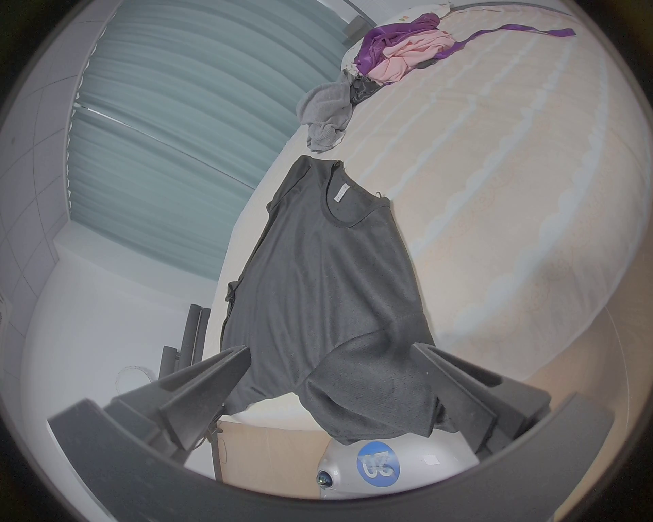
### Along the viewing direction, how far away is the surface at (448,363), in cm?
Around 6.0 cm

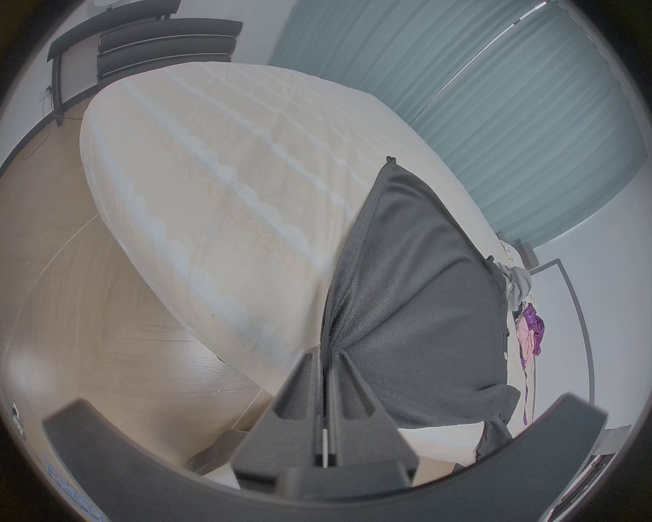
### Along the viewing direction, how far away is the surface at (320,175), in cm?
Around 19.9 cm

